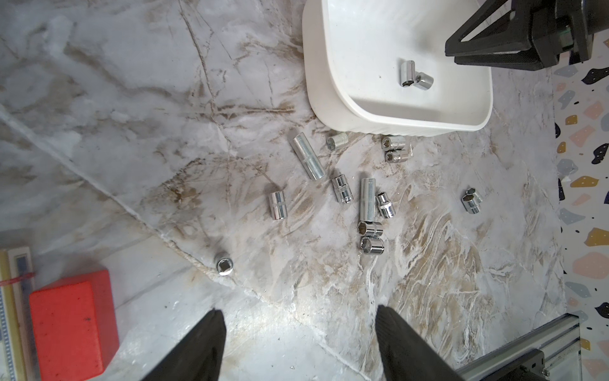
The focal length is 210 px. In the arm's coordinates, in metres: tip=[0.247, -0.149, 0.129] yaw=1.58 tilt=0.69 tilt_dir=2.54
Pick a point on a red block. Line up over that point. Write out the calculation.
Red block: at (72, 323)
Going straight down, the gripper lands at: (246, 265)
Offset right in the image ≈ -0.111 m
Offset up in the image ≈ -0.018 m
Image right, in the arm's axes = (cos(yaw), sin(yaw)) = (cos(1.58), sin(1.58)) = (-0.009, 1.000)
Image up, in the arm's axes = (-sin(yaw), cos(yaw)) = (-1.000, -0.009)
Move = offset right * image right + offset up * image up = -0.111 * (-0.009, 1.000) + (-0.018) * (-1.000, -0.009) = (0.019, -0.111) m
Goal = tip + move = (0.247, -0.149) + (0.019, -0.111) = (0.266, -0.260) m
Distance to move = sqrt(0.019^2 + (-0.111)^2) = 0.113 m
Lined up to begin with (within 0.02 m)? 0.113 >= 0.02, so no
